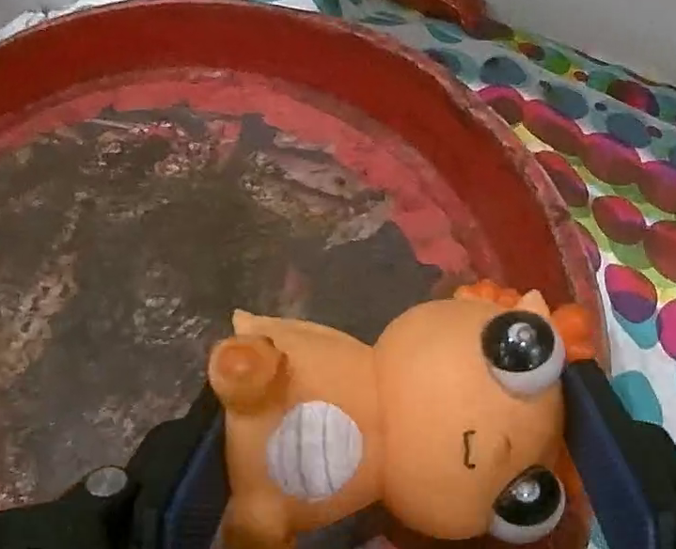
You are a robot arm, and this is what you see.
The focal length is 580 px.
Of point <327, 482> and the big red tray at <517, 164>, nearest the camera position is point <327, 482>.
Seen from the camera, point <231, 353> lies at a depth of 10.2 cm.
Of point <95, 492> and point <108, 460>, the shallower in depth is point <95, 492>.
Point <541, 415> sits 10.0 cm from the camera.
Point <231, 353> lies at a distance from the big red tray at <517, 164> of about 12.5 cm.
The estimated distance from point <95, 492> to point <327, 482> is 4.2 cm.
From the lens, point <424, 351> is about 10.6 cm away.
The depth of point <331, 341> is 11.6 cm.
